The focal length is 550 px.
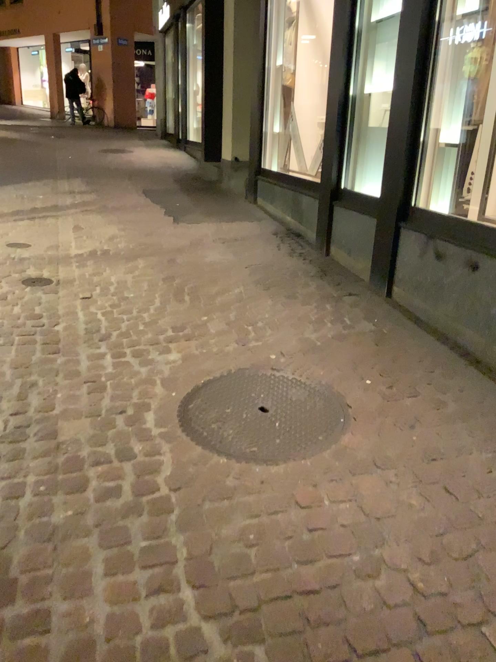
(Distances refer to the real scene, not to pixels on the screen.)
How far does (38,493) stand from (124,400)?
2.06 feet

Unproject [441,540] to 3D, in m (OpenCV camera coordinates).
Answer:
(0.60, 0.66, 1.68)

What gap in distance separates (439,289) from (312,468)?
5.06ft

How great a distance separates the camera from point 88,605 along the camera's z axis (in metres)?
1.46

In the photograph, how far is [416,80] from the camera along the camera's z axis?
3.19 m

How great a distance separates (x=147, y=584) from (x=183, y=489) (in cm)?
40

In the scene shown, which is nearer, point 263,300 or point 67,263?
point 263,300

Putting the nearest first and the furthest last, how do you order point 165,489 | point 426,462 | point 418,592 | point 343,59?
1. point 418,592
2. point 165,489
3. point 426,462
4. point 343,59

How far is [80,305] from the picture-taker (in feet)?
11.0

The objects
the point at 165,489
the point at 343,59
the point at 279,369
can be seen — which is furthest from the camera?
the point at 343,59

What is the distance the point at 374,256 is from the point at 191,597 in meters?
2.78

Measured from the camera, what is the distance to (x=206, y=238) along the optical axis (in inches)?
193

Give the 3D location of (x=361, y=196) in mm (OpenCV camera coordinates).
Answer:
(852, -944, 4082)

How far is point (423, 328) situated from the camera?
10.4 feet

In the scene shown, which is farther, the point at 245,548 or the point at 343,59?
the point at 343,59

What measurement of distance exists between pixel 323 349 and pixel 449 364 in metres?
0.64

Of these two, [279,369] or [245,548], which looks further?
[279,369]

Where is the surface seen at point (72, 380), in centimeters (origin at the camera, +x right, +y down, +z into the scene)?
(-80, 26, 252)

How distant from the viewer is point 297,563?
1595 mm

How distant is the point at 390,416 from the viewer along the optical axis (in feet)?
7.61

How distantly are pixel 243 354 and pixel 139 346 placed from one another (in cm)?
54

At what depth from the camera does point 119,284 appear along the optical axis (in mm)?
3717

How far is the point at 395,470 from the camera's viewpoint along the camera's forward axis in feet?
6.53
